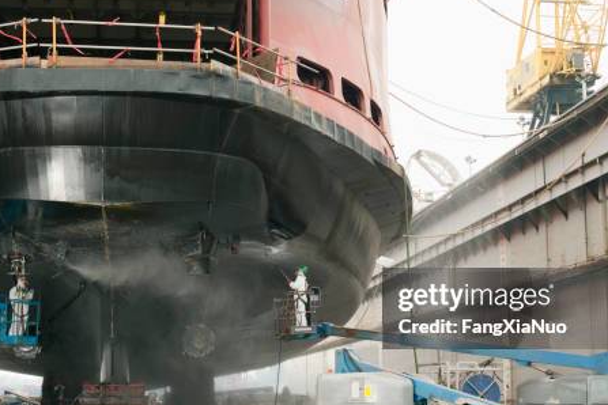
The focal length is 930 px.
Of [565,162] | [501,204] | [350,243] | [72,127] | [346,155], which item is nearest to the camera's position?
[72,127]

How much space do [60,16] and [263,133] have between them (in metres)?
7.97

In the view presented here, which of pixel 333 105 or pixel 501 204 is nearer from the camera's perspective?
pixel 333 105

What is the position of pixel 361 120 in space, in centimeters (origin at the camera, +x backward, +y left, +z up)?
(-1735, -107, 153)

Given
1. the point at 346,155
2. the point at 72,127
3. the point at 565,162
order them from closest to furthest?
the point at 72,127 < the point at 346,155 < the point at 565,162

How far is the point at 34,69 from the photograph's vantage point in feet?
42.6

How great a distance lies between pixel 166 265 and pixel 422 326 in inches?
904

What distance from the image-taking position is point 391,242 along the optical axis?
2351 cm

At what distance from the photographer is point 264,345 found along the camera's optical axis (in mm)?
23079

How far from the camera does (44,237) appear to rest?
1478 centimetres

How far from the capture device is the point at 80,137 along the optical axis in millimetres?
13316

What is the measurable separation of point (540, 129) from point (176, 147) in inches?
629

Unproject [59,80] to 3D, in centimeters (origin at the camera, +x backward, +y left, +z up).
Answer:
(-1288, 338, 168)

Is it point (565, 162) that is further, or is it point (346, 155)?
point (565, 162)

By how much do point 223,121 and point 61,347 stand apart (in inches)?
261

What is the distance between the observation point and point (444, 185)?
65.4 meters

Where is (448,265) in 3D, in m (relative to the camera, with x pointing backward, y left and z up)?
(-38.69, -6.01, -2.64)

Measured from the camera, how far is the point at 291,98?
14276mm

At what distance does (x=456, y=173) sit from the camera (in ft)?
214

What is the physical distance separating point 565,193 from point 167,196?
1631cm

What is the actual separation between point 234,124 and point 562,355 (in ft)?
21.0

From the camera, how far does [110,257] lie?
15359 mm

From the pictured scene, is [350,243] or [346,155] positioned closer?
[346,155]
